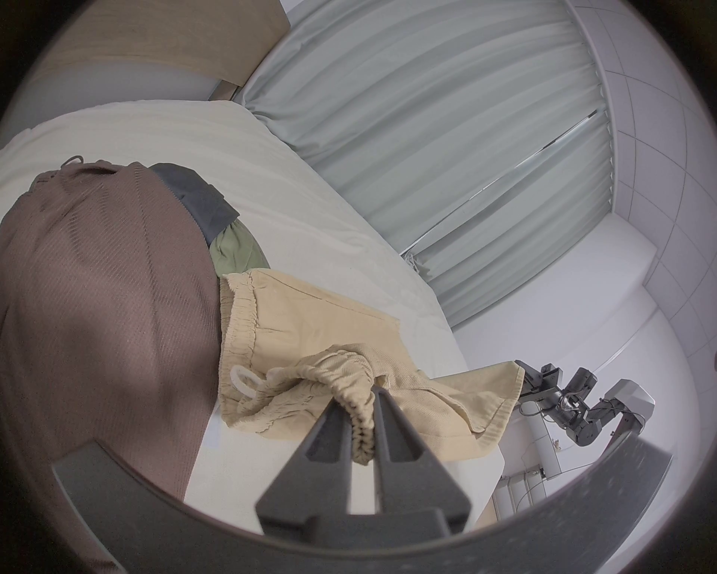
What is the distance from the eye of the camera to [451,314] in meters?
1.967

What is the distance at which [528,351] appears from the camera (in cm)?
156.3

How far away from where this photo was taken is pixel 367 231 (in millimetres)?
1017

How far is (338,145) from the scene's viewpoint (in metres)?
0.915

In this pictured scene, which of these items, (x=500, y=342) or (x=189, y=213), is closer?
(x=189, y=213)

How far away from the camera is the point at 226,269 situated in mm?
201

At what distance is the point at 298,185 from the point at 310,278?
1.395ft

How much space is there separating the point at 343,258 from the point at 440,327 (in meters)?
0.828

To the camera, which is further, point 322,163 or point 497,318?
point 497,318

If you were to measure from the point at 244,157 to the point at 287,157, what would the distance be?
0.370m

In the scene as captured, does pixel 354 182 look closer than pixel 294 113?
No

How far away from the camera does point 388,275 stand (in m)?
0.842

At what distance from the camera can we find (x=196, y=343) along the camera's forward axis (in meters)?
0.136

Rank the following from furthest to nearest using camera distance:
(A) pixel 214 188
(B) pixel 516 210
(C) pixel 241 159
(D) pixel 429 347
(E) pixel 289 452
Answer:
1. (B) pixel 516 210
2. (D) pixel 429 347
3. (C) pixel 241 159
4. (A) pixel 214 188
5. (E) pixel 289 452

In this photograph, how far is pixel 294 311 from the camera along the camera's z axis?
0.252 m

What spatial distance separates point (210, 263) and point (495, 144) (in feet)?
4.983

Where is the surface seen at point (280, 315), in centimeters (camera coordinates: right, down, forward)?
(-8.9, 3.2, 21.2)

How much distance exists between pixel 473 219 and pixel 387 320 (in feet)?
3.969

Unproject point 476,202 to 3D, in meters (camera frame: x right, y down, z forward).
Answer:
(0.822, -0.589, 1.158)

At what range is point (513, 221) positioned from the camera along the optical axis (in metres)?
1.239

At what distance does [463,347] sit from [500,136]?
6.661ft

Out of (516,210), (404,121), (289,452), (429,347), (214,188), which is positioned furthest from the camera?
(516,210)

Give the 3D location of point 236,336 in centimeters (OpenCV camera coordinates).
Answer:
(-11.3, 4.5, 15.9)
